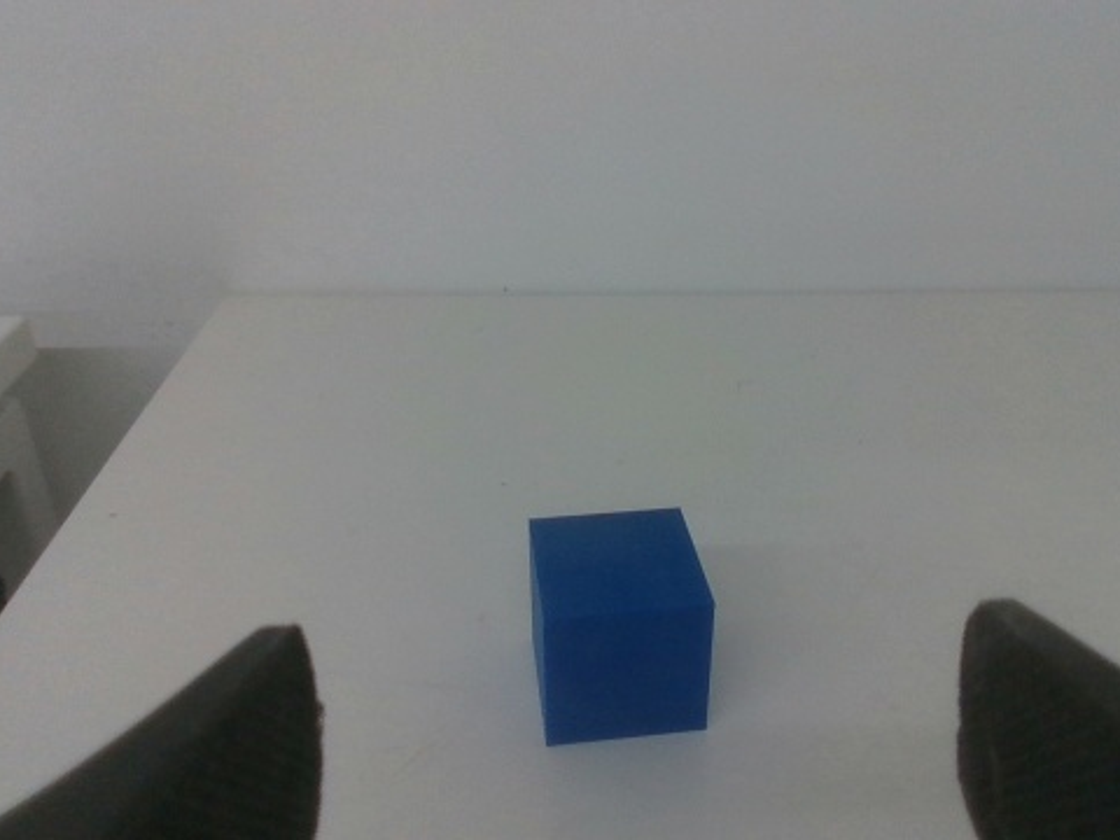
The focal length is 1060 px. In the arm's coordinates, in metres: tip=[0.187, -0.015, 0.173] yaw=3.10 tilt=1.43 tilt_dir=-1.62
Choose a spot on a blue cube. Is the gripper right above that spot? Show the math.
Blue cube: at (619, 624)
Spot straight below the gripper: below the image
Offset right in the image ≈ 0.002 m
Offset up in the image ≈ 0.151 m
Image right, in the arm's axes = (cos(yaw), sin(yaw)) = (cos(3.10), sin(3.10)) = (-0.999, 0.042)
Image up, in the arm's axes = (-sin(yaw), cos(yaw)) = (-0.042, -0.999)
Move = offset right · image right + offset up · image up = 0.002 · (-0.999, 0.042) + 0.151 · (-0.042, -0.999) = (-0.008, -0.151) m
New position = tip + move = (0.187, -0.015) + (-0.008, -0.151) = (0.179, -0.166) m
Distance to move = √((-0.008)² + (-0.151)²) = 0.151 m
Lined up (within 0.02 m)? 0.151 ≥ 0.02, so no
